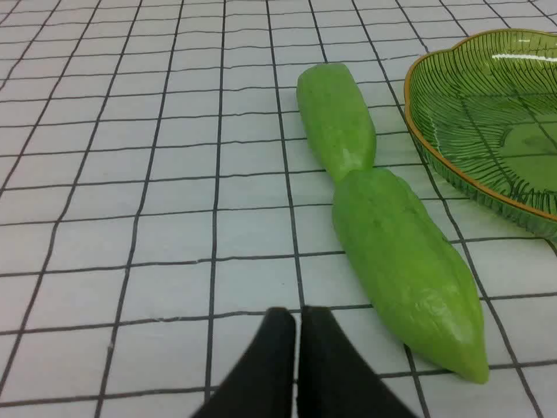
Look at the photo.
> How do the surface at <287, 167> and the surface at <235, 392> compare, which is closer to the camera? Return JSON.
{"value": "surface at <235, 392>"}
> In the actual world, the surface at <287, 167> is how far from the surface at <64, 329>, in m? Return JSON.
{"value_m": 0.175}
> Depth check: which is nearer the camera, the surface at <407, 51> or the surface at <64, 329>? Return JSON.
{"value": "surface at <64, 329>"}
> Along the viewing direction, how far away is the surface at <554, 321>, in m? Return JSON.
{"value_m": 0.264}
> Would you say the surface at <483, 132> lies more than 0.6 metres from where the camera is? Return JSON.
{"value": false}
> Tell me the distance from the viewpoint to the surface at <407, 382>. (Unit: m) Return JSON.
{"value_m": 0.241}
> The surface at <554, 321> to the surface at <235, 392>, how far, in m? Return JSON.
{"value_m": 0.236}
